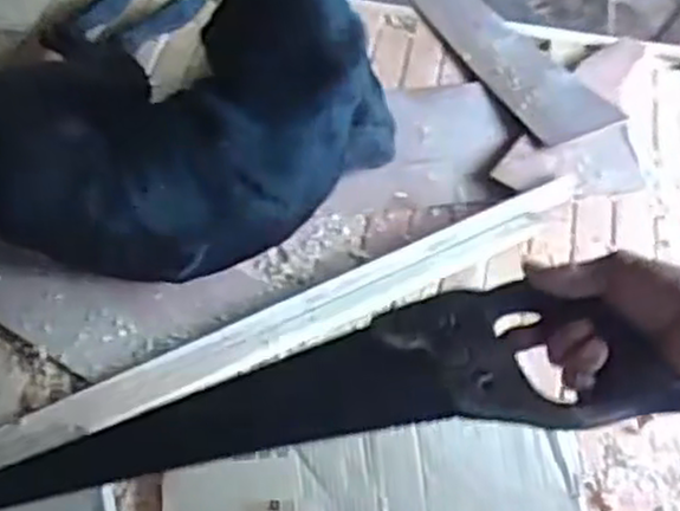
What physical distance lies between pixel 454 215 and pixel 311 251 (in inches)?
6.96

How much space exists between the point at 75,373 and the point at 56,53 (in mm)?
463

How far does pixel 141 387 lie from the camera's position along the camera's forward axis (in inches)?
33.40

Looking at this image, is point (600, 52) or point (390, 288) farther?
point (600, 52)

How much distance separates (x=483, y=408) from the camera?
0.60 metres

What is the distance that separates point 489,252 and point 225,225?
0.995ft

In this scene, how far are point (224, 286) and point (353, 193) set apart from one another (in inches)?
7.88

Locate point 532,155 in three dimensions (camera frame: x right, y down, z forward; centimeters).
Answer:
(22.8, -11.8, 108.8)

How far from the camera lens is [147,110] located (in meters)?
0.95

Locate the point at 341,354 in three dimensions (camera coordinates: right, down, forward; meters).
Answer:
(0.001, 0.074, 0.666)

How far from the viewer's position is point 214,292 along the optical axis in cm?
95.6

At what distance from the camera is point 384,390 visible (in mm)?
623

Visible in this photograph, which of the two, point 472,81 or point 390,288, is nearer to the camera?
point 390,288

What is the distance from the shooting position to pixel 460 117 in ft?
3.72

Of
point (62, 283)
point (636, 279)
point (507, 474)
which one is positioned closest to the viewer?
point (636, 279)

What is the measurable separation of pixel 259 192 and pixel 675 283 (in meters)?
0.42

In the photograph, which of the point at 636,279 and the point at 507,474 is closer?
the point at 636,279

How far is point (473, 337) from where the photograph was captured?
0.63 metres

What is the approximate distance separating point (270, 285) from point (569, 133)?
1.390ft

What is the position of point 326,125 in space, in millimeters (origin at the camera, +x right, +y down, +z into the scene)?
(-14, -130, 907)

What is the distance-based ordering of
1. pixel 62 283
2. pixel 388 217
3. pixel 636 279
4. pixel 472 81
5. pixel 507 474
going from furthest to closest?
pixel 472 81 > pixel 388 217 > pixel 62 283 > pixel 507 474 > pixel 636 279

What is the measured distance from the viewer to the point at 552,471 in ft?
2.81

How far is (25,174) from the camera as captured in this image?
0.88 m
